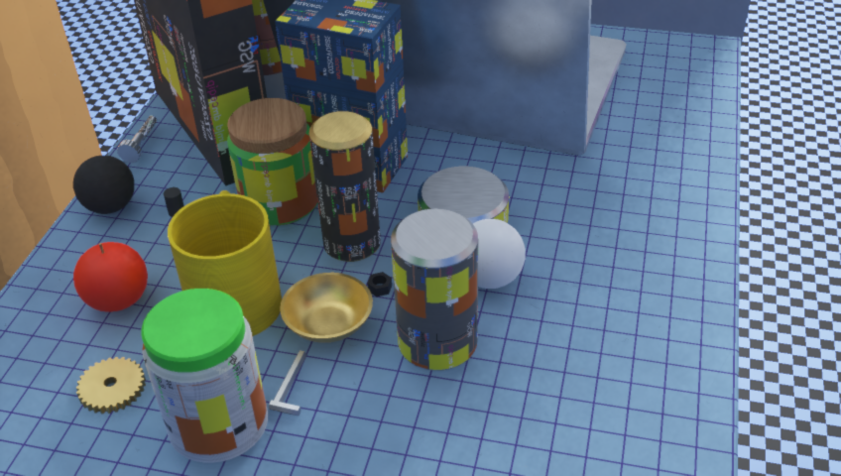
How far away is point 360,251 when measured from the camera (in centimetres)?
90.7

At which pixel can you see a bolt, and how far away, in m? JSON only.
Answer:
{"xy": [133, 147], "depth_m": 1.028}

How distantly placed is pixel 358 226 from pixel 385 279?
2.05 inches

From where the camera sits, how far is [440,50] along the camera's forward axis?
0.969 metres

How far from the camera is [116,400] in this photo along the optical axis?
31.30 inches

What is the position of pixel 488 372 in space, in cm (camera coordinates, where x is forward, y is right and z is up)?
(81.4, 5.5, -10.9)

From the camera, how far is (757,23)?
2.677 m

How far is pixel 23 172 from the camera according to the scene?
138.6cm

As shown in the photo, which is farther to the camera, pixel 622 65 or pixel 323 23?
pixel 622 65

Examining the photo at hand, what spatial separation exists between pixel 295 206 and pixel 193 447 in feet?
0.915

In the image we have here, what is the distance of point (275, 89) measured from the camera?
43.29 inches

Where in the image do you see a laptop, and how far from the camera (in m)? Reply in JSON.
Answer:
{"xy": [503, 68], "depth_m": 0.961}

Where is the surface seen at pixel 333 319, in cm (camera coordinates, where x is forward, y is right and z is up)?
(85.9, -7.4, -7.0)

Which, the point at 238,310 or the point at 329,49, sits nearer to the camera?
the point at 238,310

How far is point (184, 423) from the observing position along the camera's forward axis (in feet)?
2.366

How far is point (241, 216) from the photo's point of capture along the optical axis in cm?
85.8

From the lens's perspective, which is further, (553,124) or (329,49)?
(553,124)

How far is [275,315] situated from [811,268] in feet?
4.659

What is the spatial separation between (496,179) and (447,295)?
0.218 meters
